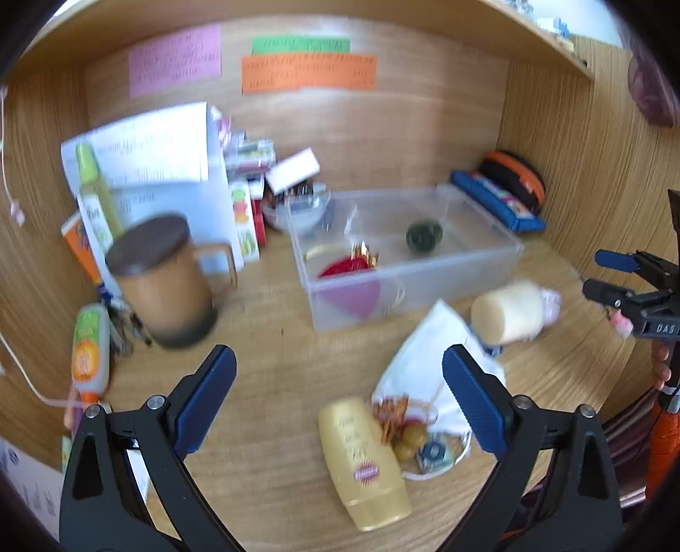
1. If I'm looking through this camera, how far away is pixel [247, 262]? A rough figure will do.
0.34m
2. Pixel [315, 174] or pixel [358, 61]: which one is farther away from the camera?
pixel [315, 174]
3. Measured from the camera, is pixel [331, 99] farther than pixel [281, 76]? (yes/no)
yes
